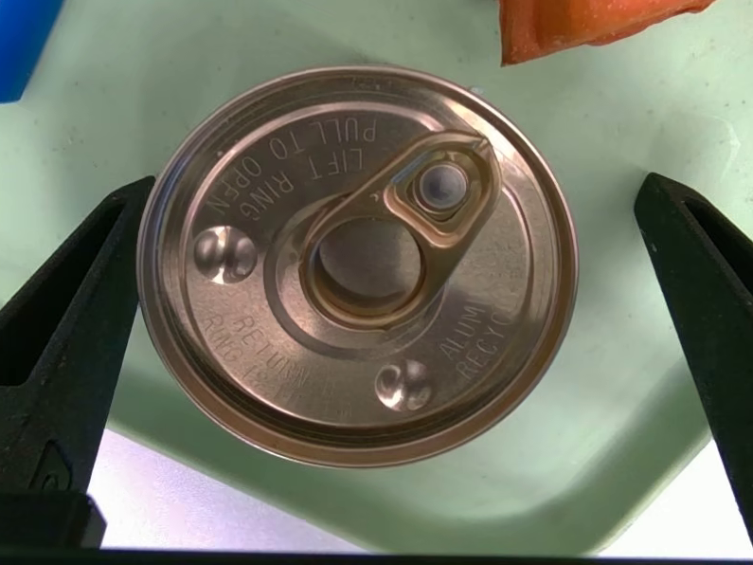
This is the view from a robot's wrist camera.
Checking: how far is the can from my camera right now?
About 9 cm.
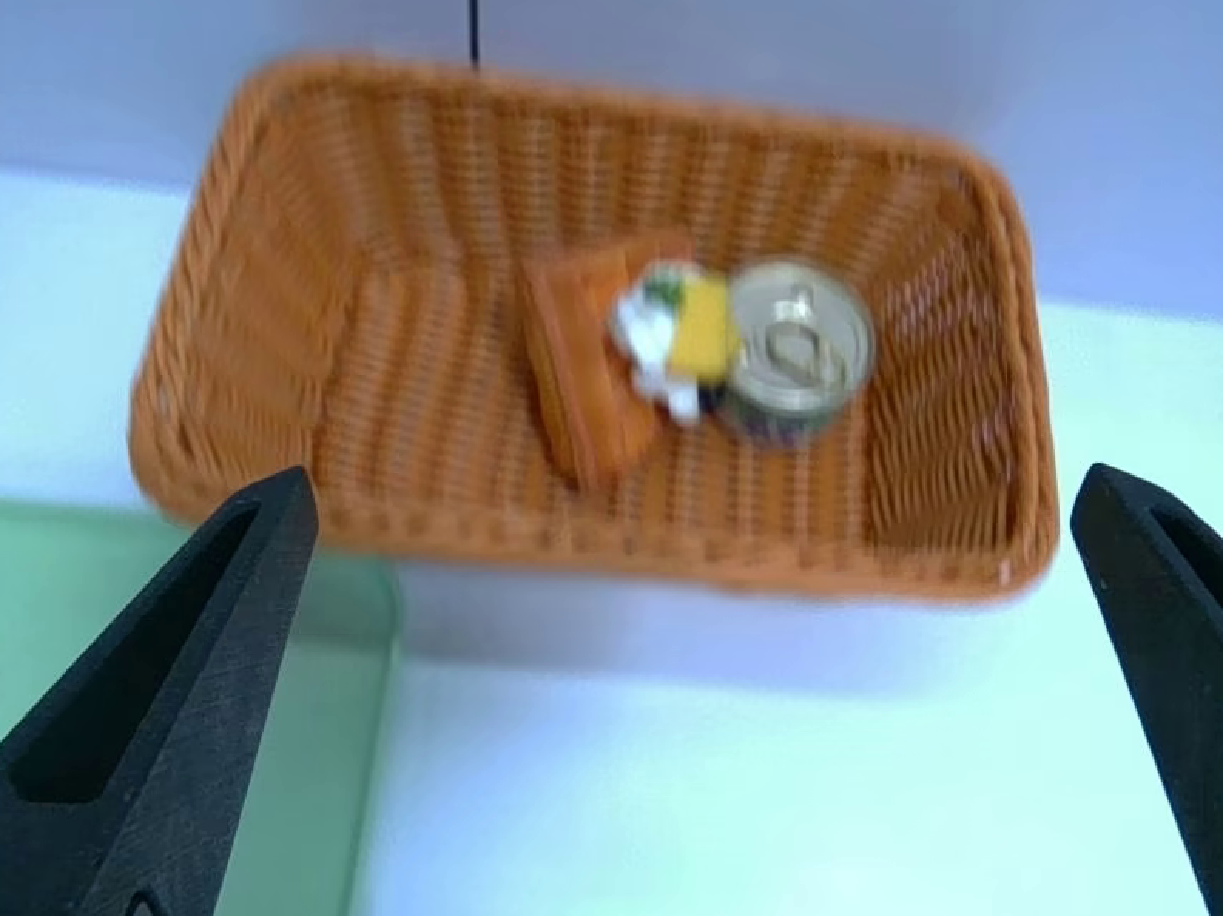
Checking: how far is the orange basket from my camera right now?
About 36 cm.
